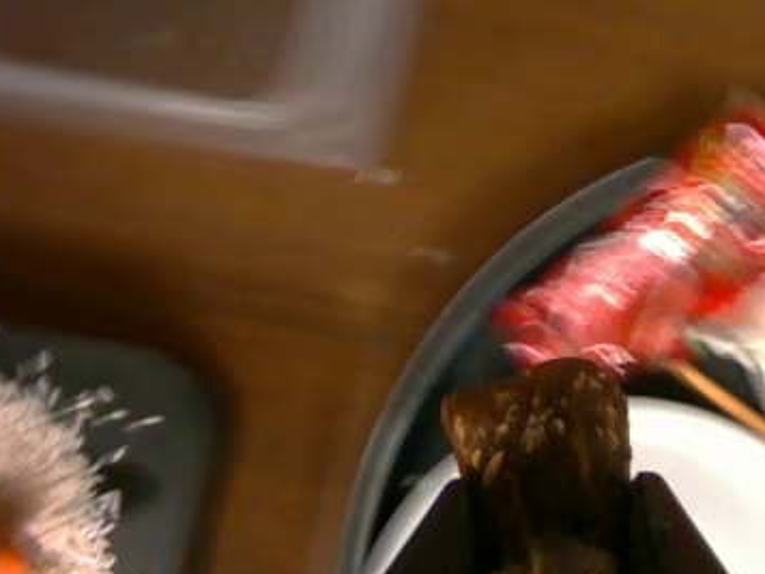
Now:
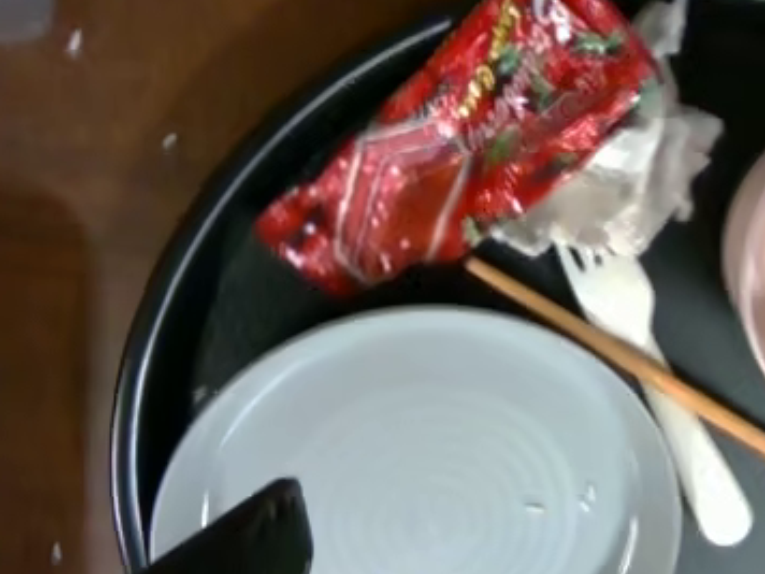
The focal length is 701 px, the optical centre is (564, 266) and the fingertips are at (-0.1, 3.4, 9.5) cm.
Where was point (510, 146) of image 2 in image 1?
[715, 251]
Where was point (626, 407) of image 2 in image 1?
out of view
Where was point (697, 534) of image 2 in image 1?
out of view
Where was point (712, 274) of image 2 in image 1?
out of view
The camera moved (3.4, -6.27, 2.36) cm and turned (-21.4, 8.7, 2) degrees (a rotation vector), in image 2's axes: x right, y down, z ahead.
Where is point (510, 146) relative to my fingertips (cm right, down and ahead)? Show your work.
Same point in image 1: (715, 251)
Lens distortion: small
With the camera's turn undone = (715, 251) rotated by (21.4, -8.7, -2) degrees = (608, -27)
Shift in y = -27 − 146 = -173 px
Pixels from centre = -27 − 266 = -293 px
Depth = (focal length × move down − pixels from centre × move ahead) / shift = (701 × (-6.27) − (-293) × 2.36) / (-173) = (-4395.27 − (-691.48)) / (-173) = -3703.79 / (-173) = 21.4 cm
Right of the camera = (x − centre x) × depth / focal length = (510 − 564) × 21.4 / 701 = -1.6 cm
Down from the camera = (y − centre y) × depth / focal length = (146 − 266) × 21.4 / 701 = -3.7 cm
Offset = (right, down, depth) − fingertips = (-1.6, -3.7, 21.4) − (-0.1, 3.4, 9.5) = (-1.5, -7.1, 11.9) cm
Would the fingertips close on that exact spot? no
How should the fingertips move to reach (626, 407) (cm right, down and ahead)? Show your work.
Same point in image 1: out of view, so can't triangulate
Depth ≈ 26.3 cm
Right of the camera = (x − centre x) × depth / focal length = (626 − 564) × 26.3 / 701 = 2.3 cm
Down from the camera = (y − centre y) × depth / focal length = (407 − 266) × 26.3 / 701 = 5.3 cm
Offset = (right, down, depth) − fingertips = (2.3, 5.3, 26.3) − (-0.1, 3.4, 9.5) = (2.4, 1.9, 16.8) cm
Would the fingertips close on that exact spot? no
